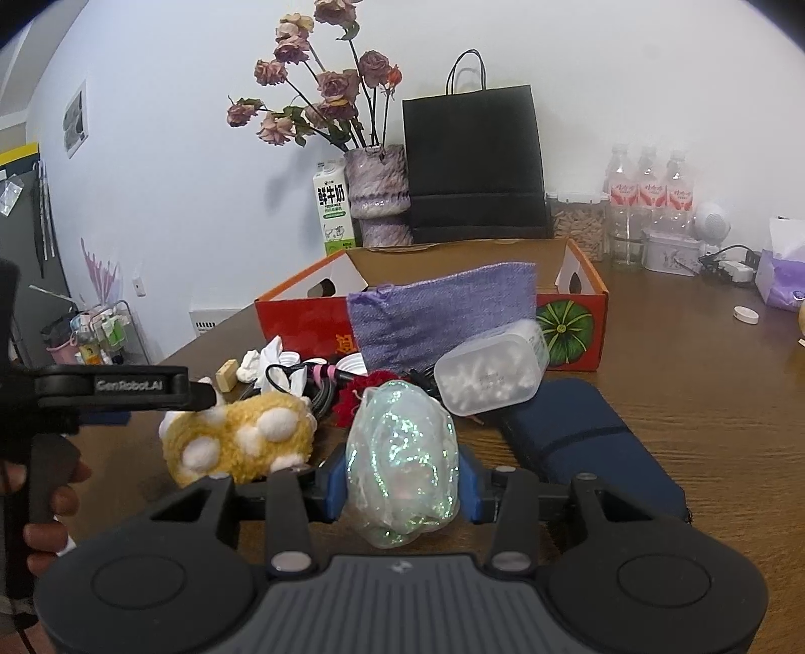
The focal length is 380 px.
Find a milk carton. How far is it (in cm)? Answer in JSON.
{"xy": [332, 206], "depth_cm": 75.6}
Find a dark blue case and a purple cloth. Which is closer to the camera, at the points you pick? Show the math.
Dark blue case: pixel (589, 443), depth ≈ 18.4 cm
Purple cloth: pixel (443, 311), depth ≈ 27.6 cm
Comparison: 18.4 < 27.6
Closer to the camera: dark blue case
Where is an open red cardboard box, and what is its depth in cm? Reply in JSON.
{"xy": [579, 321], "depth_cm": 27.6}
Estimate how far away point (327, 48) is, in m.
0.65
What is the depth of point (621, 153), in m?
0.53
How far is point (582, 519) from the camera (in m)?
0.07
